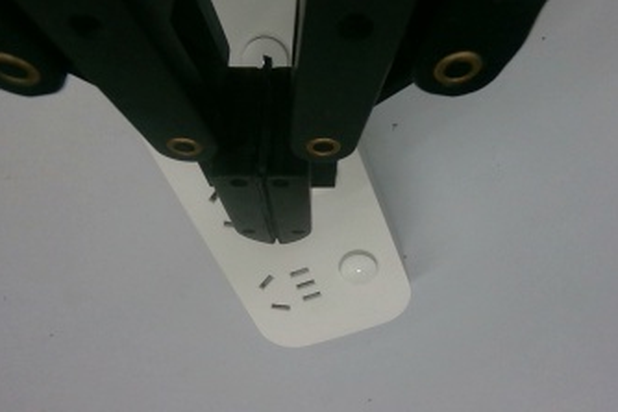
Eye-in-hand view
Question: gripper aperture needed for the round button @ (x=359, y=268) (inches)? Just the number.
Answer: 0.6

